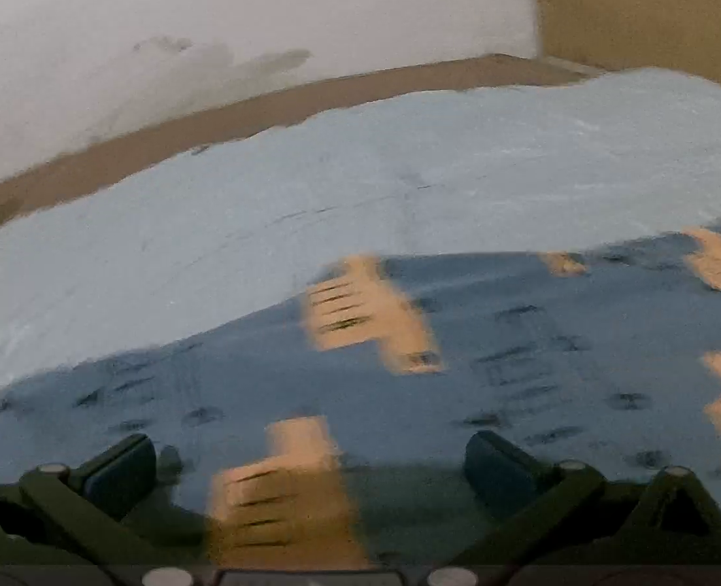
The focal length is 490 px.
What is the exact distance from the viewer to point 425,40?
1247 millimetres

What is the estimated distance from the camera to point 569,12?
1080mm

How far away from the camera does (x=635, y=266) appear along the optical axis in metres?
0.219

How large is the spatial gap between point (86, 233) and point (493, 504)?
431 mm

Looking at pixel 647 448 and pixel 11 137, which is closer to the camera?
pixel 647 448

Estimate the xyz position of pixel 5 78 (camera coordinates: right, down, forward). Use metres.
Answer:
(-1.002, -0.652, 1.027)

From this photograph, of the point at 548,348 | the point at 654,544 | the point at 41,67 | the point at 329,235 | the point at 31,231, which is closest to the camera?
the point at 654,544

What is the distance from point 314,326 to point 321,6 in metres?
1.240

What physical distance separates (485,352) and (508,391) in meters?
0.022

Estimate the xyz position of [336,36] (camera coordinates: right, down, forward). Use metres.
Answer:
(-0.049, -0.707, 1.206)

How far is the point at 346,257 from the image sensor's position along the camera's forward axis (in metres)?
0.272

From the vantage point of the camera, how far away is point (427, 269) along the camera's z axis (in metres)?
0.224

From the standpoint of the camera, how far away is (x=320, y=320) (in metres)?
0.207

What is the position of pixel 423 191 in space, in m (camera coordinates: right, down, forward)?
(0.045, -0.071, 0.336)

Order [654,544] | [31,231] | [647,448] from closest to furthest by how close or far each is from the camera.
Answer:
[654,544] < [647,448] < [31,231]

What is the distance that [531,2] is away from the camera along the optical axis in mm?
1220

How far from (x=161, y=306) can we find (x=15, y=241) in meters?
0.347

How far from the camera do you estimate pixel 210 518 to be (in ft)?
0.415

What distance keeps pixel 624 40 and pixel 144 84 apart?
4.094 ft

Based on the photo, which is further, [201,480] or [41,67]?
[41,67]

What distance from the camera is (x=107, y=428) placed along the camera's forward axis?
0.159m

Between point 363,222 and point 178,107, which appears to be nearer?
point 363,222

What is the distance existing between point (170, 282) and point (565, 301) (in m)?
0.223
